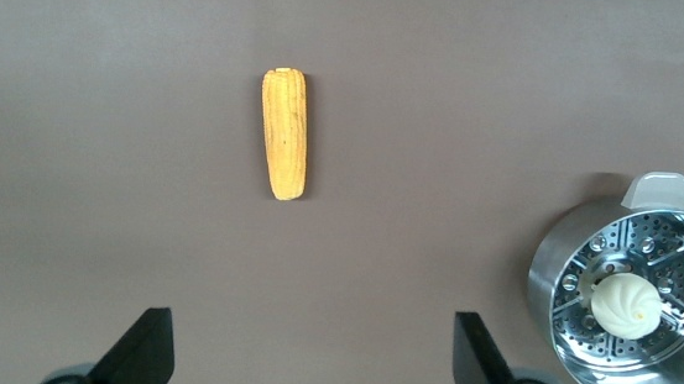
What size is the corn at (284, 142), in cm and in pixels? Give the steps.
Actual size ≈ 15.4 cm
Opposite edges: (284, 68), (284, 199)
Apparent size = 199 - 68 = 131 px
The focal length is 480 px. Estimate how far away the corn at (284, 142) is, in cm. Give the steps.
Distance from the camera = focal length × actual size / apparent size = 480 × 15.4 / 131 = 56.4 cm
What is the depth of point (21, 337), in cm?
63.6
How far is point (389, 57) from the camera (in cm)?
57.8
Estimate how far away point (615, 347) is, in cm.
61.2
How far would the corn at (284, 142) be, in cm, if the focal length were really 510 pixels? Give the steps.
Distance from the camera = focal length × actual size / apparent size = 510 × 15.4 / 131 = 60.0 cm
